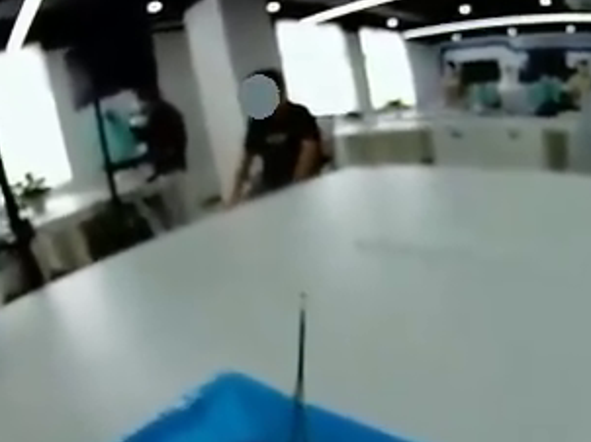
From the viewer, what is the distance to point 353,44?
5408mm

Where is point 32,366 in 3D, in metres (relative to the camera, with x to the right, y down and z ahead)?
(-0.289, 0.149, 0.367)

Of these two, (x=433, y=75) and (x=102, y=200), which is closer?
(x=102, y=200)

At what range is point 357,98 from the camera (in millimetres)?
5581

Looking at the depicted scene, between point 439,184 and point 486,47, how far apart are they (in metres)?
5.11

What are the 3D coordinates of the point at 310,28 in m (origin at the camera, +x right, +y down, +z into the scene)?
(0.193, -2.514, 4.979)

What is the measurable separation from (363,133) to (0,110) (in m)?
3.35

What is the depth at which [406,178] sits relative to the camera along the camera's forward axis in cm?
97.6

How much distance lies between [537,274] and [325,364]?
24.8 cm

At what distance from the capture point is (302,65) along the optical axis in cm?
494.5

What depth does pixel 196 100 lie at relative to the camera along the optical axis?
434.9cm

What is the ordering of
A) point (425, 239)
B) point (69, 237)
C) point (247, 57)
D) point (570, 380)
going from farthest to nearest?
point (247, 57), point (69, 237), point (425, 239), point (570, 380)

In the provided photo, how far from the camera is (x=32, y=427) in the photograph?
0.27 metres

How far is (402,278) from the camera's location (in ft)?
1.41

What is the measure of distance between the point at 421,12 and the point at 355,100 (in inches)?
65.23

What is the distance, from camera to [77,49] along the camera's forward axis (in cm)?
158.7

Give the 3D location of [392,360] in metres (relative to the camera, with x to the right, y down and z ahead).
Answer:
(0.073, 0.103, 0.291)

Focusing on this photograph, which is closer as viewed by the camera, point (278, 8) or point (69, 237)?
point (69, 237)

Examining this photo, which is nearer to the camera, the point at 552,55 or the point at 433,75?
the point at 552,55

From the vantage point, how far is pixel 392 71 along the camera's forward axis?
18.729 feet

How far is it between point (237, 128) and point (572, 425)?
3818mm

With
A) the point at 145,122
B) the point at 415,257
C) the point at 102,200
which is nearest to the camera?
the point at 415,257

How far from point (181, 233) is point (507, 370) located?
2.289ft
